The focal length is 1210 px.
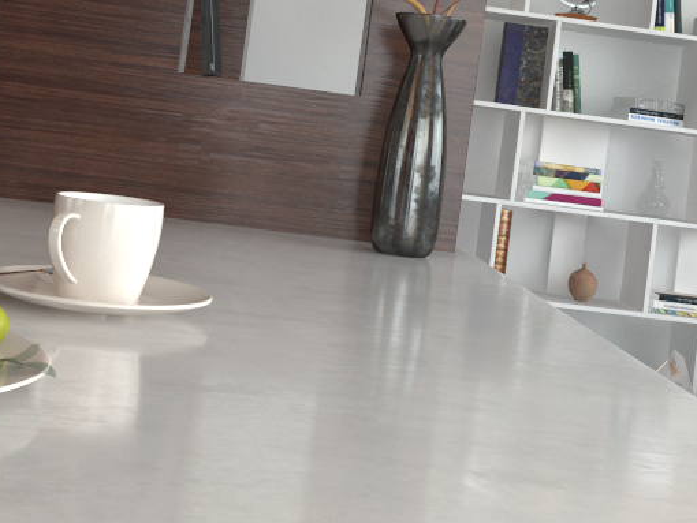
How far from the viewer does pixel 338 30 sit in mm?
4736

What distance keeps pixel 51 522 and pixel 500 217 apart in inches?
166

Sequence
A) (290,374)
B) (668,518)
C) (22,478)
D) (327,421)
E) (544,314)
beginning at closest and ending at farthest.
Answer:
(22,478) < (668,518) < (327,421) < (290,374) < (544,314)

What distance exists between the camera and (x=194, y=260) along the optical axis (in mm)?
1357

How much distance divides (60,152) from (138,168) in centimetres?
12

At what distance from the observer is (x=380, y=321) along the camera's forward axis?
3.57 ft

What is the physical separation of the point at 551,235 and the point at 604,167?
0.35 metres

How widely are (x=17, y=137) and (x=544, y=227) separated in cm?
335

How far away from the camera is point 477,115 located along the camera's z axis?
4.82 meters

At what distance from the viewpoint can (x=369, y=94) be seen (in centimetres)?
183

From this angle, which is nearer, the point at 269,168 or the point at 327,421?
the point at 327,421

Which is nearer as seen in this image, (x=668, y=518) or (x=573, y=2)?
(x=668, y=518)

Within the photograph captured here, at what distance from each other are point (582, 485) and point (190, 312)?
17.9 inches

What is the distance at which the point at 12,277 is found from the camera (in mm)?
995

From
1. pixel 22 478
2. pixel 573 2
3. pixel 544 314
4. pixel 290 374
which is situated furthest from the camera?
pixel 573 2

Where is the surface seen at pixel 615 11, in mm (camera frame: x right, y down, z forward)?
(1090, -1012, 4806)

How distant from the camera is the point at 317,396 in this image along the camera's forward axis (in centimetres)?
76

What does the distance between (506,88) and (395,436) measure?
13.1ft

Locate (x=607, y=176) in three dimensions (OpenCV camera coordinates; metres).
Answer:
(1.05, -0.34, 4.88)

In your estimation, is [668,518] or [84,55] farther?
[84,55]

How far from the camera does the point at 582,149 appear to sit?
483cm

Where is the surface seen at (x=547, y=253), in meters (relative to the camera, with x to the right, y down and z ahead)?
(0.80, -0.04, 4.90)

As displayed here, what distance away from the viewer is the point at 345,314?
110cm
